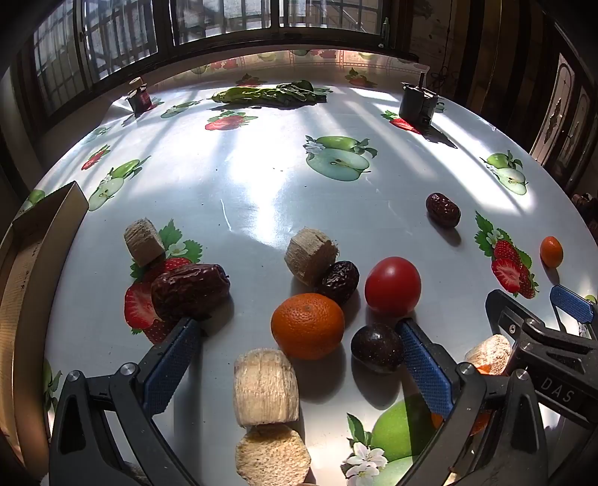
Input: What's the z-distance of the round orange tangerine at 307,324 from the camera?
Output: 0.087m
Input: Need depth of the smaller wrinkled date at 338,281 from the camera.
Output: 0.111m
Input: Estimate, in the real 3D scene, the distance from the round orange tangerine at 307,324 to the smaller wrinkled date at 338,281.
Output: 0.032m
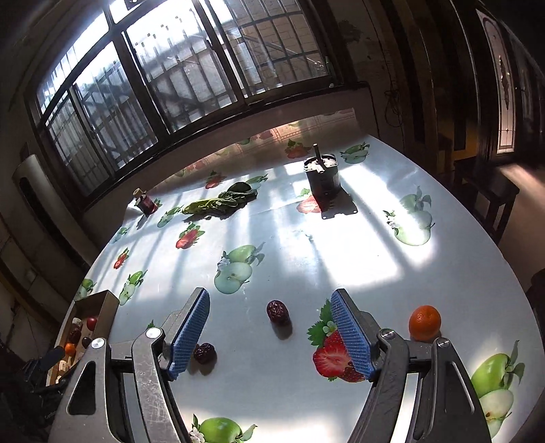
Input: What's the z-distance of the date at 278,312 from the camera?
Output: 0.204m
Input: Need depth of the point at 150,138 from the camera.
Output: 1.241m
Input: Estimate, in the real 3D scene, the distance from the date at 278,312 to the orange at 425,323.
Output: 0.144m
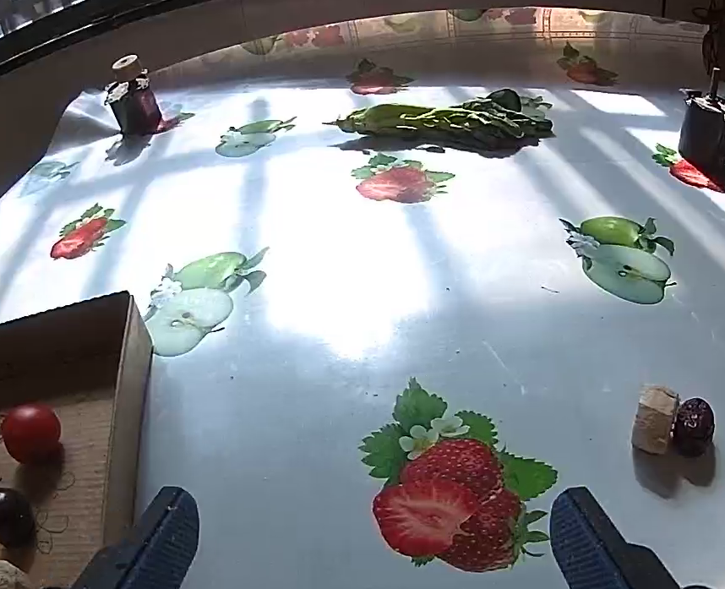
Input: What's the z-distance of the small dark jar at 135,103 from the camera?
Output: 0.551m
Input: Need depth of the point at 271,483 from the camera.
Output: 0.201m
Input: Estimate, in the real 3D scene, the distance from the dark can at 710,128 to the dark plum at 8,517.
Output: 0.542m
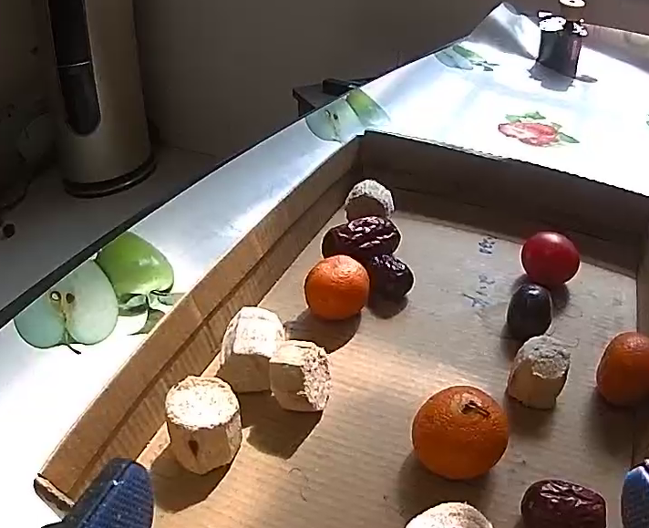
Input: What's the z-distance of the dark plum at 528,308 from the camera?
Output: 0.245m
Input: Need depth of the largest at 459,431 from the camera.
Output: 0.182m
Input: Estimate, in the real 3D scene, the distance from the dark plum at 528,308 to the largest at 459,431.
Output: 0.088m
